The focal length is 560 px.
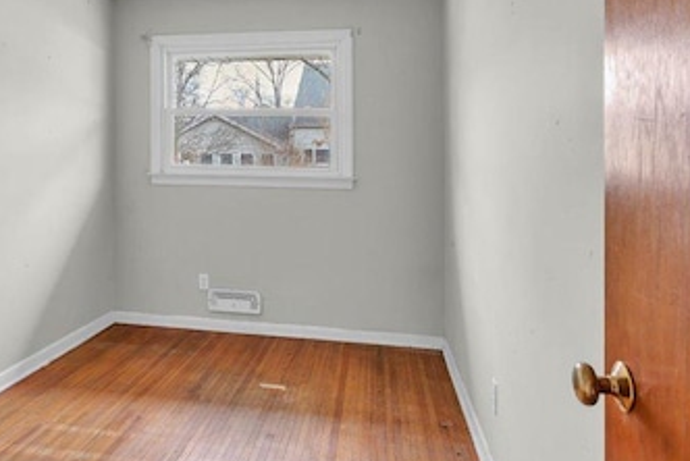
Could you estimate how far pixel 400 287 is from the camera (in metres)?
3.88

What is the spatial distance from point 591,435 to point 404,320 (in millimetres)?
2673

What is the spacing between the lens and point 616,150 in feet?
2.74

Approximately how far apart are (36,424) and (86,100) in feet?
6.57

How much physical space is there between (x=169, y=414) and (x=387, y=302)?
1.70 m

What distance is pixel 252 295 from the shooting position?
387 centimetres

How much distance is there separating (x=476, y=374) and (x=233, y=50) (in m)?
2.53

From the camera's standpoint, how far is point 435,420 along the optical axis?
2822 mm

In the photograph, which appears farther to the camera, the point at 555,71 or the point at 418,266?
the point at 418,266

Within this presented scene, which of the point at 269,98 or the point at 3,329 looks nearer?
the point at 3,329

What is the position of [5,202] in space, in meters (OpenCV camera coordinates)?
(-1.77, -0.14, 2.66)

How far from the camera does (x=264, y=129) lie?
12.6 ft

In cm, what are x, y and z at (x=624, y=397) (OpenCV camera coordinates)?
(34, 20, 81)

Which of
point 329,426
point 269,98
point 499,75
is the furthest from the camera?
point 269,98

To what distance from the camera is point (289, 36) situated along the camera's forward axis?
367cm

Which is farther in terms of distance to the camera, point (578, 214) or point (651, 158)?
point (578, 214)

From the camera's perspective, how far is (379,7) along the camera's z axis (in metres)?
3.66

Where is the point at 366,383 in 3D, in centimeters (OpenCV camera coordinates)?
(8, 81, 321)

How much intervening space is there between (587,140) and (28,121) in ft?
9.04

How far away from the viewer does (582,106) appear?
1.22 metres

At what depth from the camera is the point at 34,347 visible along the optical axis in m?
3.00

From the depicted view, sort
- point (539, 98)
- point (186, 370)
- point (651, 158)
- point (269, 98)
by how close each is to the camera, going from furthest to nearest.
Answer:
point (269, 98) → point (186, 370) → point (539, 98) → point (651, 158)

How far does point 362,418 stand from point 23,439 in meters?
1.51
